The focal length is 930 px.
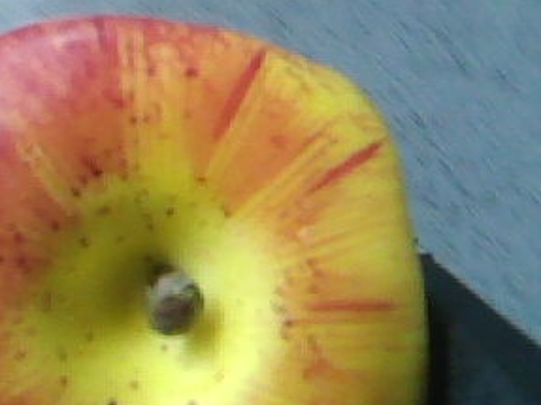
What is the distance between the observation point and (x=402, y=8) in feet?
1.57

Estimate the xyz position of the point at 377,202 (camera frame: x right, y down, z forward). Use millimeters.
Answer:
(11, 0, 101)

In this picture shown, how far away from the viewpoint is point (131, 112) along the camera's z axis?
0.10 m

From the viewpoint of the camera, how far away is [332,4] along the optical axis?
0.48 metres

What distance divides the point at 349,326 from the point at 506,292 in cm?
33.6

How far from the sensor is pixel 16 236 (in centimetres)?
9.2

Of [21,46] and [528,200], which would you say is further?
[528,200]

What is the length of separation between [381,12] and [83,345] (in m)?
0.40

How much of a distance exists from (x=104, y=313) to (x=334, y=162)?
29 millimetres

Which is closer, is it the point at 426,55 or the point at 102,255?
the point at 102,255

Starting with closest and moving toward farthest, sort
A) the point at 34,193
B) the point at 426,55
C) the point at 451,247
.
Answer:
the point at 34,193, the point at 451,247, the point at 426,55

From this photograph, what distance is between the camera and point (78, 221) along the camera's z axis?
0.10m

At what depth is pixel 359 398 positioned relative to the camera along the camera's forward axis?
0.10m

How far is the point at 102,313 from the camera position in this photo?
97 mm

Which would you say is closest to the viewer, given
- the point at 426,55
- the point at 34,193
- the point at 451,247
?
the point at 34,193

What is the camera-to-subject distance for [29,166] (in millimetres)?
92

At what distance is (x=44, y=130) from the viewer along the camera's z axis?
9.2 centimetres

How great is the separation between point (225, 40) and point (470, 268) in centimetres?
33.5

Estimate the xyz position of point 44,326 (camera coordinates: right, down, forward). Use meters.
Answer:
(-0.022, 0.012, 0.093)

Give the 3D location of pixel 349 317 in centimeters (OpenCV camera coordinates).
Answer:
(0.8, 1.1, 9.7)

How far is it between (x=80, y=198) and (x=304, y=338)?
0.087 feet

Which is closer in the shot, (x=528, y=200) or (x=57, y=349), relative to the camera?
(x=57, y=349)
